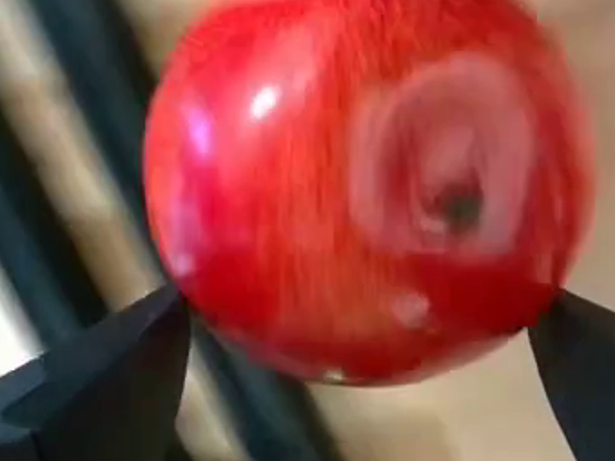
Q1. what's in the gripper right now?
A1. It has a shiny red apple between its dark fingers.

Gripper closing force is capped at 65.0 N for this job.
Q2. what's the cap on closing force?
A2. 65.0 N

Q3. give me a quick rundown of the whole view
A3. A glossy red apple fills much of the upper view, with a dark gripper finger on either side of it. Behind it is a blurry tan surface, with dark diagonal bars on the left.

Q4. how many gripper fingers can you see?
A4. Two gripper fingers are visible.

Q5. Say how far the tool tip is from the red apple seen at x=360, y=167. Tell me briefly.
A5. Close to 40 mm.

